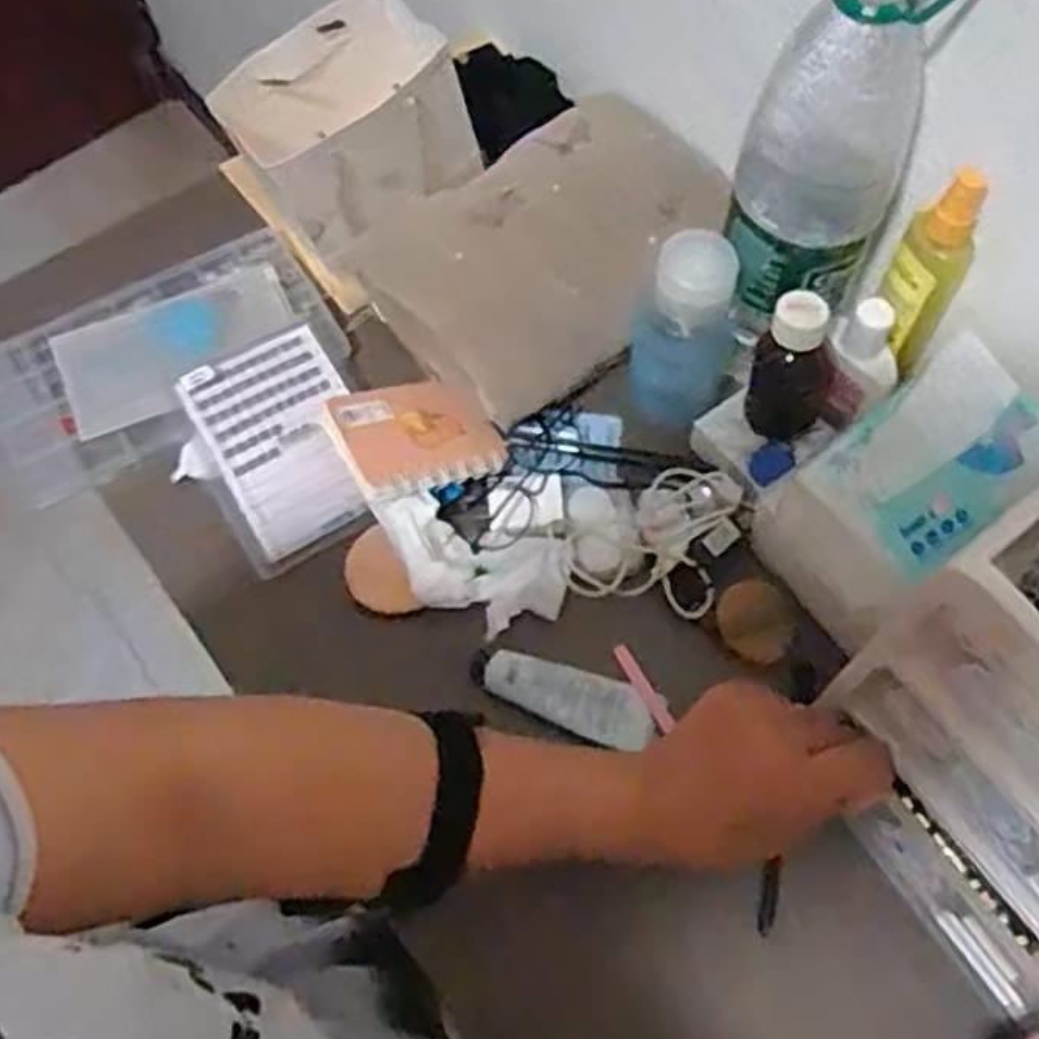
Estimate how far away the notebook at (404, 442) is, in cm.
63.3
